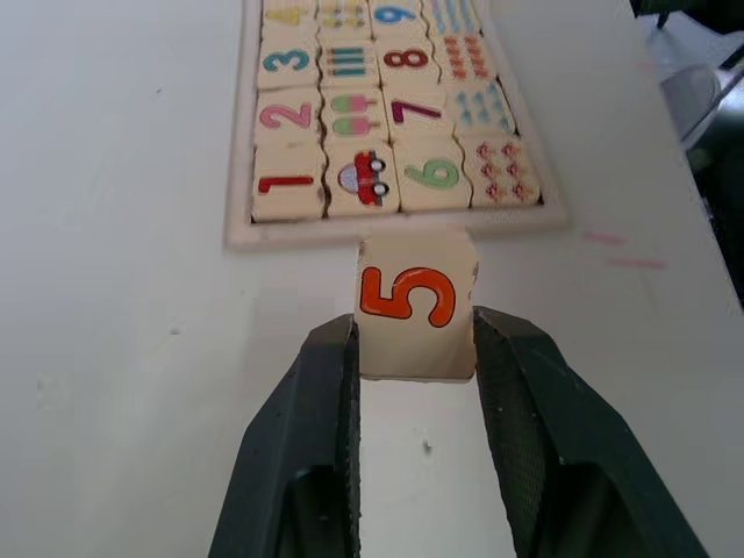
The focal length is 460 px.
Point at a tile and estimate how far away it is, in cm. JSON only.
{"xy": [287, 173], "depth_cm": 17.8}
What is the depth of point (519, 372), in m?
0.072
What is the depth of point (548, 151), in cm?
19.5
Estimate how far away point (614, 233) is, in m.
0.175
